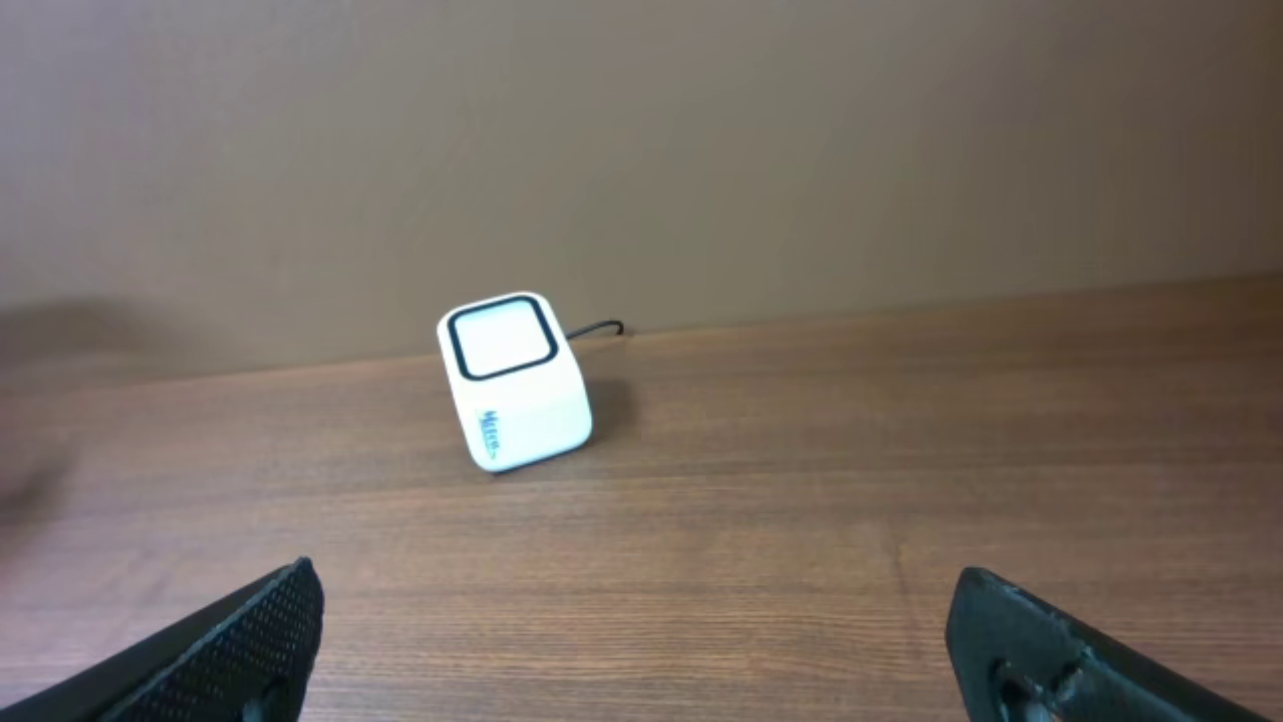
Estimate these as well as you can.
<question>From this photo, how wide is the white scanner near (514, 374)?</question>
<answer>Around 8.8 centimetres</answer>
